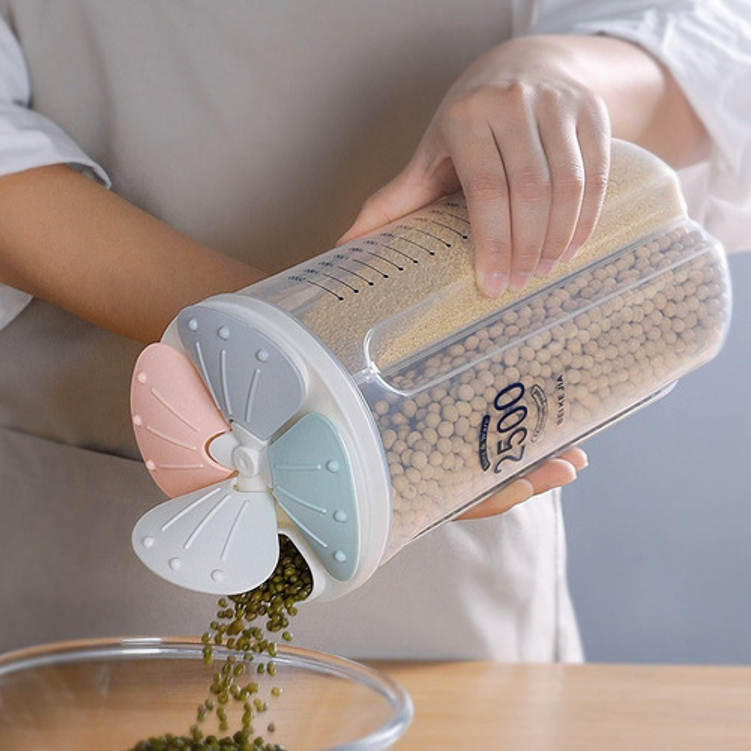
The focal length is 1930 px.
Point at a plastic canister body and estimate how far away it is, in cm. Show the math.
Pixel: (509, 344)
Edges: (356, 385), (726, 268)
Span in pixels = √((726 - 356)² + (385 - 268)²) = 388 px
Real span ≈ 17.5 cm
Depth = focal length · real span / span in pixels = 1930 · 17.5 / 388 = 87.0 cm
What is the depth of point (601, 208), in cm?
90.0
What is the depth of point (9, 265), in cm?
104.8
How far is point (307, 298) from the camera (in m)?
0.828
